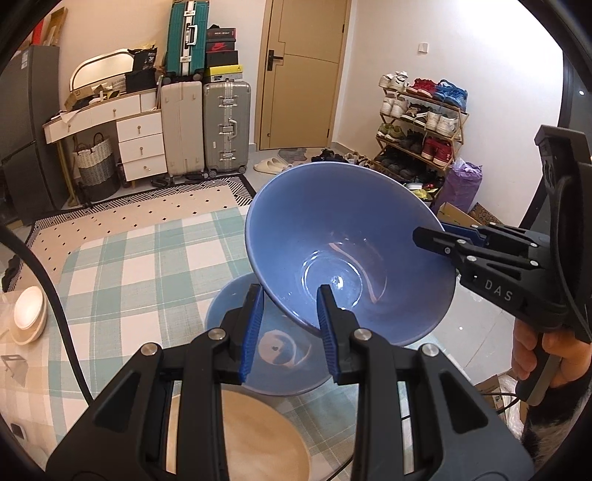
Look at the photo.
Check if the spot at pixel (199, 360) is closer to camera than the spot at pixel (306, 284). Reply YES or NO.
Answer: YES
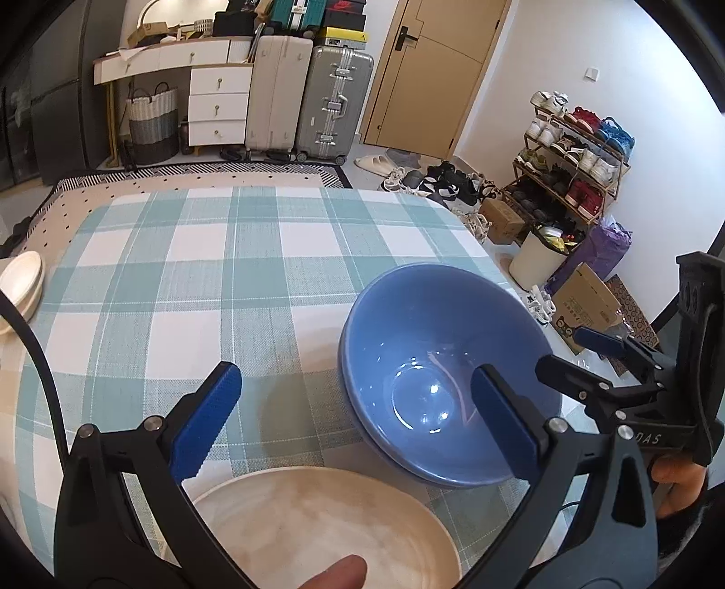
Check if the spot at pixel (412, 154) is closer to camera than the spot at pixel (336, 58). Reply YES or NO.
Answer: NO
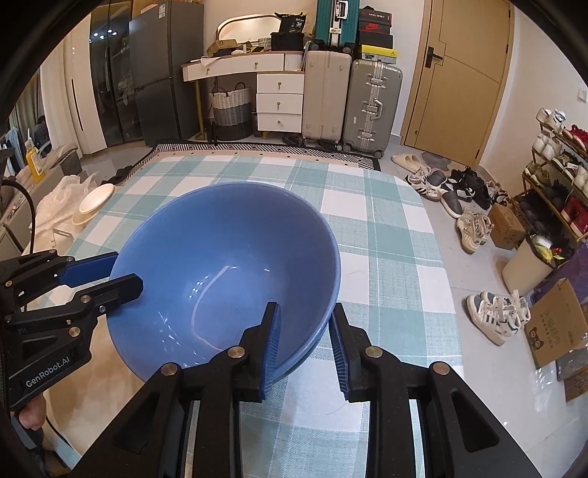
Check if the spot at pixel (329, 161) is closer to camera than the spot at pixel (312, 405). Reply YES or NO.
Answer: NO
